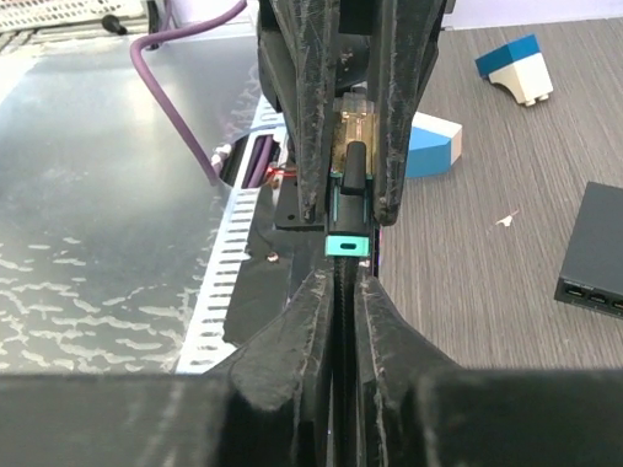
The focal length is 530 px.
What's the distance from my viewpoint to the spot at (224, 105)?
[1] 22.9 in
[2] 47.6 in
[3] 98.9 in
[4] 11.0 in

1

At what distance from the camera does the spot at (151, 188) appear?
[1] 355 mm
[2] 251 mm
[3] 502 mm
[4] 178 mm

3

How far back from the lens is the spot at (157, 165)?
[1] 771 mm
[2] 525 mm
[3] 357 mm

2

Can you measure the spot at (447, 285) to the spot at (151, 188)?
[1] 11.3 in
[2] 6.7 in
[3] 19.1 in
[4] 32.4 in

1

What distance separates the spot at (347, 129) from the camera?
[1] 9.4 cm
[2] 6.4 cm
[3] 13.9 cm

3

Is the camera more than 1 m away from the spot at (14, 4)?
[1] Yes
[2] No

2

